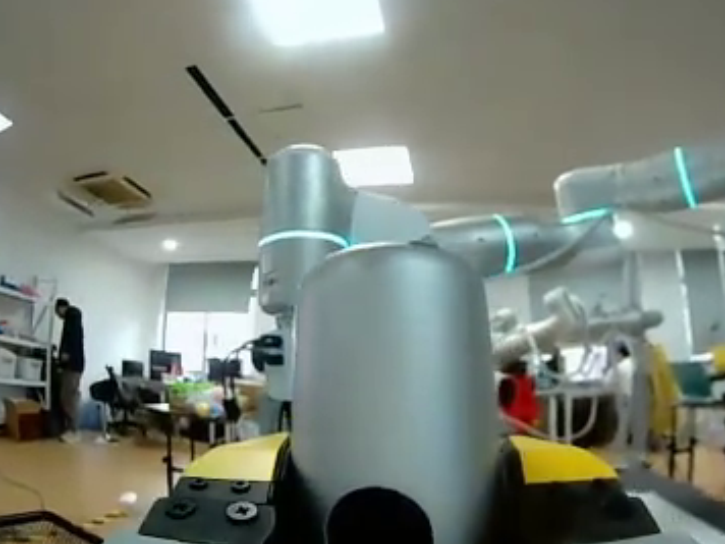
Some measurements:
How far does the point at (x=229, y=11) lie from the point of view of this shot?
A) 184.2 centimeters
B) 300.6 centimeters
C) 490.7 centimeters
A)
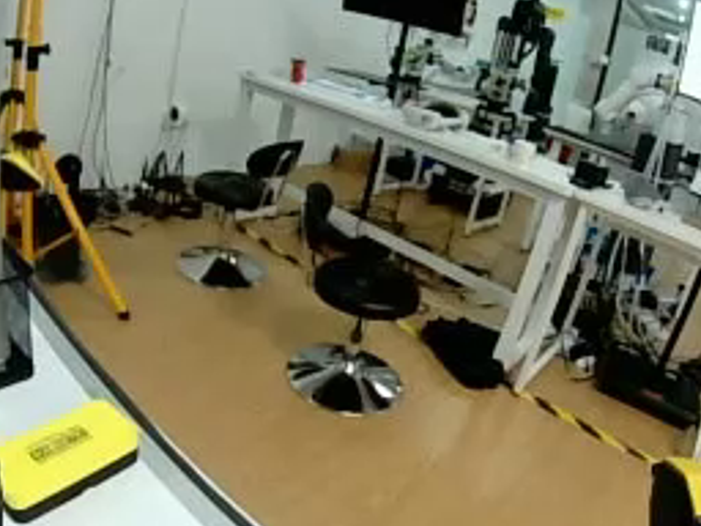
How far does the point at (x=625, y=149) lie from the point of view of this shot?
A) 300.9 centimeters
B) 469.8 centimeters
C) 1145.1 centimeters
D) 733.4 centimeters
A)
